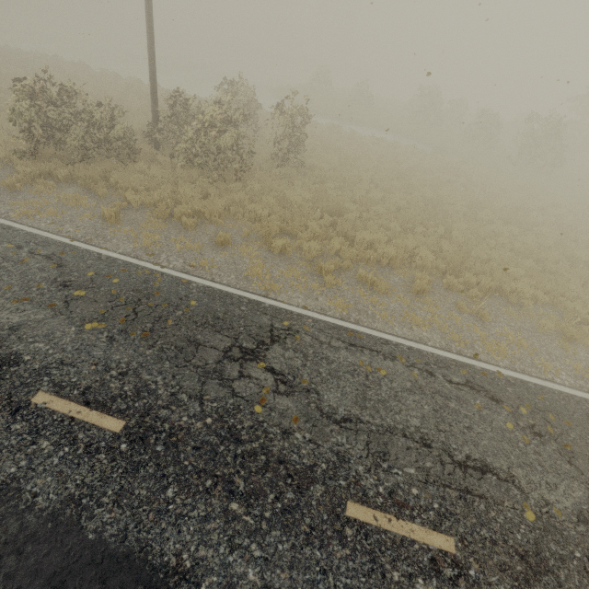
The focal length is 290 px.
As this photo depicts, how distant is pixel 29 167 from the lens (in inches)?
391

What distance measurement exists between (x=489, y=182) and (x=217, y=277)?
706 inches

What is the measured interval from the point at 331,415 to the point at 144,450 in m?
2.95

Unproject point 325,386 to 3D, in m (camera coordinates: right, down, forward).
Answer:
(0.58, 1.73, 5.52)

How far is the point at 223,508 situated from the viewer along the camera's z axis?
391cm

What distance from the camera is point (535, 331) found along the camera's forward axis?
8070 mm

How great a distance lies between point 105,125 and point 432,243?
1246cm

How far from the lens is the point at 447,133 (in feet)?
84.4

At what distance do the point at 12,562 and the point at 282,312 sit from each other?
17.3 feet

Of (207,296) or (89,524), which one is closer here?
(89,524)

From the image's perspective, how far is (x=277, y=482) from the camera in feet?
13.8

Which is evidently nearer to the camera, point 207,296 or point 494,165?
point 207,296

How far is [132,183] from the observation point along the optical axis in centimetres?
1006

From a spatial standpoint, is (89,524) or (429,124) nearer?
(89,524)

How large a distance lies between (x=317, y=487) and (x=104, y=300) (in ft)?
18.0

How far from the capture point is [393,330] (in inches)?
283

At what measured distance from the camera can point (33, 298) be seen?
5984mm

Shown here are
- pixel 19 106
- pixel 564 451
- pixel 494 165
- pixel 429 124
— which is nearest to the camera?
pixel 564 451

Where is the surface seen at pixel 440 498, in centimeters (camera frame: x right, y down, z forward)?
(218, 304, 439)

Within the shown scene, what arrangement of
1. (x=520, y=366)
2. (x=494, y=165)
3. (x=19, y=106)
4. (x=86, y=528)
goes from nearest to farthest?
(x=86, y=528) < (x=520, y=366) < (x=19, y=106) < (x=494, y=165)

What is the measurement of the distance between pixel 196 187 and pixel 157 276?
17.7 feet
